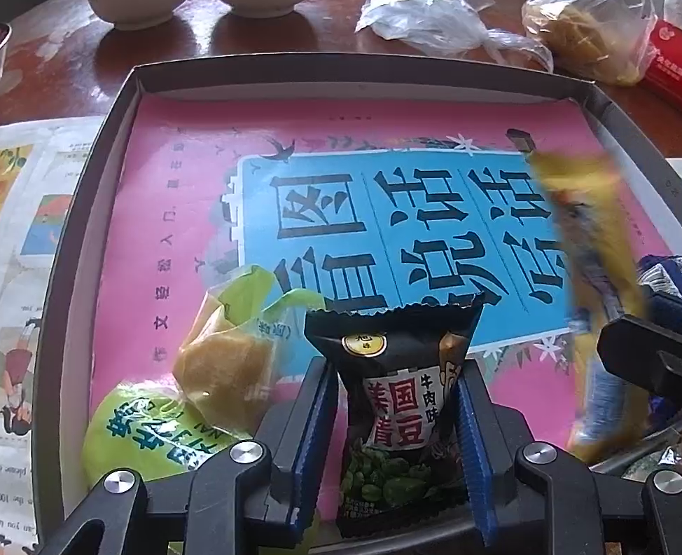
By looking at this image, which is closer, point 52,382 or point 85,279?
point 52,382

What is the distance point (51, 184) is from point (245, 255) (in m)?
0.131

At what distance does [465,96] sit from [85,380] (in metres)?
0.255

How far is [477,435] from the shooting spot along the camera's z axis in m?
0.085

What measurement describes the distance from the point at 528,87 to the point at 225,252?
0.720 ft

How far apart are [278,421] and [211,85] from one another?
19.3 cm

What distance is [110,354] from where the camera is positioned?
137 millimetres

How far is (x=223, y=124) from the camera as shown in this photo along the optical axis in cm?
21.3

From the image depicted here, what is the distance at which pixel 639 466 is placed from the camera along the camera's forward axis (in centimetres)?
9.5

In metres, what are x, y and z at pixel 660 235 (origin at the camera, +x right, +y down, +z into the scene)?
(0.185, -0.023, 0.201)

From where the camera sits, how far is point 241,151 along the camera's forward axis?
0.204 m

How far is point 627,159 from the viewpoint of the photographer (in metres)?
0.230

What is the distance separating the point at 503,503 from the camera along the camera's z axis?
0.069 meters

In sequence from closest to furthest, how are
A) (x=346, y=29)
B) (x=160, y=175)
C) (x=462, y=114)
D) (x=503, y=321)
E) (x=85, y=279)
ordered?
(x=85, y=279) → (x=503, y=321) → (x=160, y=175) → (x=462, y=114) → (x=346, y=29)

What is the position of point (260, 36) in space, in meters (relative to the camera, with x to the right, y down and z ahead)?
(-0.073, -0.200, 0.321)

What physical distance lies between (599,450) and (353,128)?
7.55 inches

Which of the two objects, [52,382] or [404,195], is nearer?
[52,382]

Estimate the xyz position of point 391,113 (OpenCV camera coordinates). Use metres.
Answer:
(0.028, -0.094, 0.236)

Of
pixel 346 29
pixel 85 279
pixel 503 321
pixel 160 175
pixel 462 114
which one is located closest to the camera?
pixel 85 279

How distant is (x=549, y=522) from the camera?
58 mm

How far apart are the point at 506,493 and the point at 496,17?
1.735ft

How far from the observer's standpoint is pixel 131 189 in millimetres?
178
